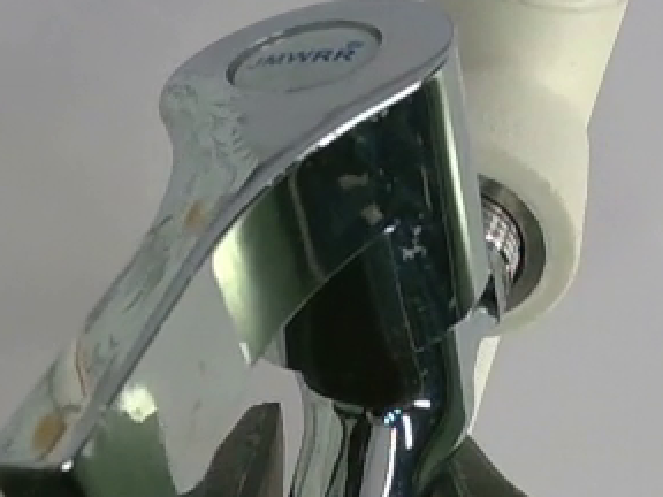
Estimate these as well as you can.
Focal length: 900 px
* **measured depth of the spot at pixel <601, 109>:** 55 cm
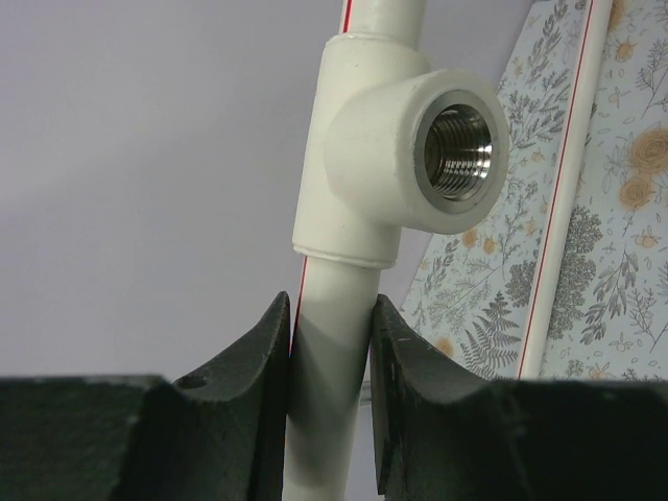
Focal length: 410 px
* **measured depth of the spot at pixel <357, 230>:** 12 cm
